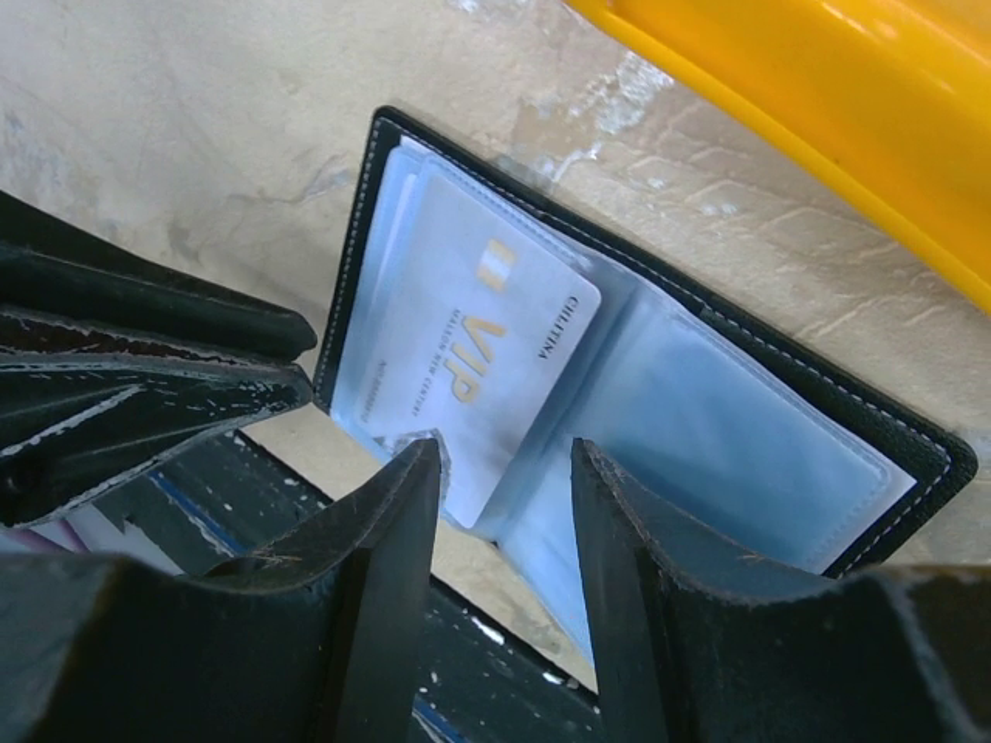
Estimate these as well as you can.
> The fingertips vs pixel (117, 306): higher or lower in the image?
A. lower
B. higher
A
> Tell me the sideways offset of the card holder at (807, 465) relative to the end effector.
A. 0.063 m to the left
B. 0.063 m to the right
B
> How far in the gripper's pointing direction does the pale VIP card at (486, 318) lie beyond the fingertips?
0.028 m.
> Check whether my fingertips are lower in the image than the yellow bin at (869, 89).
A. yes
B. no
A
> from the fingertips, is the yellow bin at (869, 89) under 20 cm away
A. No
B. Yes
B
